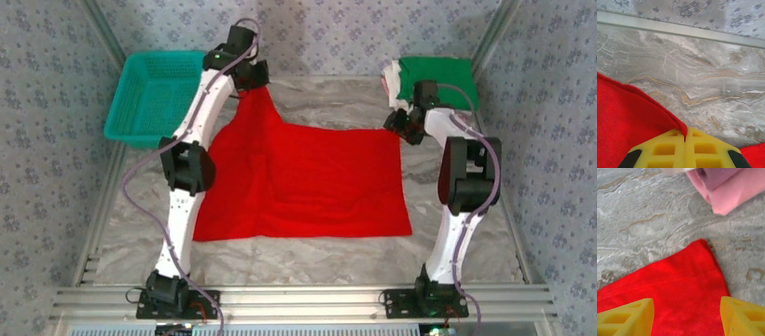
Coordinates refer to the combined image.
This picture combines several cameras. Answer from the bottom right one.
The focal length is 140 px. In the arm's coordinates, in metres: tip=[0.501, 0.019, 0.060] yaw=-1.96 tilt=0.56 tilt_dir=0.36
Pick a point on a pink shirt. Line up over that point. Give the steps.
Pink shirt: at (738, 189)
Where the gripper would land: (703, 287)
Error right in the image ≈ 0.033 m
Error up in the image ≈ 0.078 m
Image right, in the arm's axes = (cos(yaw), sin(yaw)) = (cos(-1.96), sin(-1.96)) = (-0.379, -0.925)
Image up, in the arm's axes = (-sin(yaw), cos(yaw)) = (0.925, -0.379)
Move = error right × image right + error up × image up = 0.033 × (-0.379, -0.925) + 0.078 × (0.925, -0.379) = (0.060, -0.060) m
Target = tip + move = (0.501, 0.019) + (0.060, -0.060) = (0.561, -0.041) m
Length of the move = √(0.060² + (-0.060)²) = 0.085 m
Lined up to begin with (within 0.02 m)? 0.085 ≥ 0.02, so no
